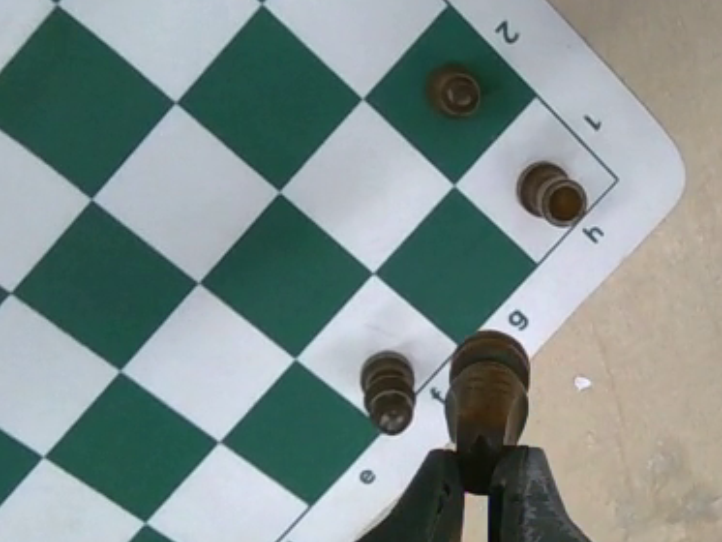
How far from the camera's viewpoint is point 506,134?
0.255 meters

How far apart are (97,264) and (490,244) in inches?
4.57

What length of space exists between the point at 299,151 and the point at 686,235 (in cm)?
12.7

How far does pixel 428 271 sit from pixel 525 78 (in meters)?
0.066

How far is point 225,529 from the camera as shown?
0.285 m

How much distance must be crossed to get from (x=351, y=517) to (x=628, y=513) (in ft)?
0.328

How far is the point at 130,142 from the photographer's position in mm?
256

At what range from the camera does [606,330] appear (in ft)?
0.890

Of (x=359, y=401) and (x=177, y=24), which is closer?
(x=177, y=24)

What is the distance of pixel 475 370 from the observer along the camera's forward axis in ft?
0.519

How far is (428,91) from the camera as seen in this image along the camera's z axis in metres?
0.246

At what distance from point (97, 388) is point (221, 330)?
0.135 feet

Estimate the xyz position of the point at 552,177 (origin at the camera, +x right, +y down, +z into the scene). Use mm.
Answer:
(56, -28, 241)

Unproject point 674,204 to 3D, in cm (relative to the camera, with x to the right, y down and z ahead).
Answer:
(10.3, -2.3, 26.2)

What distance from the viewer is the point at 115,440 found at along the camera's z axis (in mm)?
277

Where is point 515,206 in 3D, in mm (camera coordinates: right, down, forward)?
(49, -21, 261)

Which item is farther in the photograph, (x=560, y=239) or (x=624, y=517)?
(x=624, y=517)

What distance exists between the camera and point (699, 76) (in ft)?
0.826

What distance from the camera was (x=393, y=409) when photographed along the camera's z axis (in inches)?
9.31

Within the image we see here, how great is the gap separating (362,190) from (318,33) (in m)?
0.046

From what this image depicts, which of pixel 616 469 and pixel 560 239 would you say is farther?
pixel 616 469
